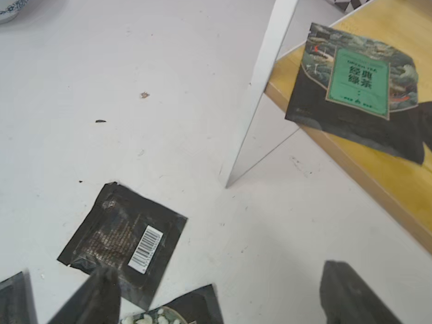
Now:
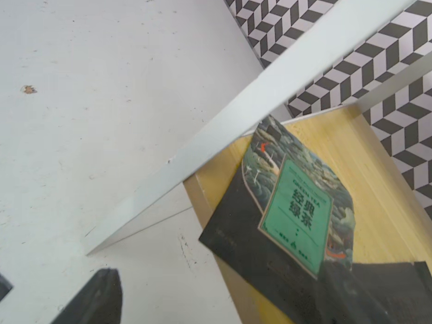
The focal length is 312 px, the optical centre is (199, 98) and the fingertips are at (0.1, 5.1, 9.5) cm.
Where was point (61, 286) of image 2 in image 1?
[217, 211]
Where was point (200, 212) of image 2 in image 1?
[280, 103]
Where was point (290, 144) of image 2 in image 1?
[340, 38]
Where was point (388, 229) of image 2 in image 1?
out of view
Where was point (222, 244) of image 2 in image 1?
[302, 116]
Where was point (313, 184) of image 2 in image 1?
[367, 58]
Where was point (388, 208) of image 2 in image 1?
out of view
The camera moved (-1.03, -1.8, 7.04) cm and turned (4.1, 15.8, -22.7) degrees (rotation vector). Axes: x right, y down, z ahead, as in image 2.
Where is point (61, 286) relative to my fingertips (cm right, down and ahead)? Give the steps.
Match in image 1: (217, 211)
Lens distortion: small
Corrected for the turn = (217, 211) rotated by (-4.1, -15.8, 22.7) degrees = (78, 222)
Shift in y = 222 - 286 = -64 px
Pixels from centre = 222 - 98 = 124 px
Depth = (focal length · move down - pixels from centre · move ahead) / shift = (312 · (-1.8) - 124 · 7.04) / (-64) = (-561.6 - 872.96) / (-64) = -1434.56 / (-64) = 22.4 cm
Right of the camera ≈ -10.1 cm
Down from the camera ≈ 12.6 cm
From the fingertips = (right, down, depth) - fingertips = (-10.1, 12.6, 22.4) - (0.1, 5.1, 9.5) = (-10.2, 7.5, 12.9) cm
Between the fingers? no
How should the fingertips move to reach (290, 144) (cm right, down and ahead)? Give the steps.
Match in image 1: (340, 38)
Lens distortion: small, but non-square pixels can throw off triangulation
Estimated depth ≈ 17.7 cm
Right of the camera ≈ 5.2 cm
Down from the camera ≈ 2.4 cm
From the fingertips = (right, down, depth) - fingertips = (5.2, 2.4, 17.7) - (0.1, 5.1, 9.5) = (5.1, -2.7, 8.2) cm
Between the fingers? no
